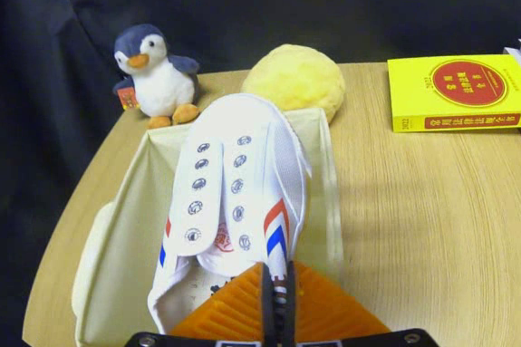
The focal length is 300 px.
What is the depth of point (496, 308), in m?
0.213
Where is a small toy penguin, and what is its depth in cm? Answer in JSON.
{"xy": [161, 73], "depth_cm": 49.1}
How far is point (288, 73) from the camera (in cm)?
42.0
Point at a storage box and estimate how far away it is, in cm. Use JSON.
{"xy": [120, 250], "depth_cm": 22.8}
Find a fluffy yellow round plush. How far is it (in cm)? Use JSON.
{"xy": [294, 78], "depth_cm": 41.8}
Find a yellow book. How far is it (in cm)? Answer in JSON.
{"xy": [467, 91], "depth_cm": 40.8}
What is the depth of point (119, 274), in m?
0.214
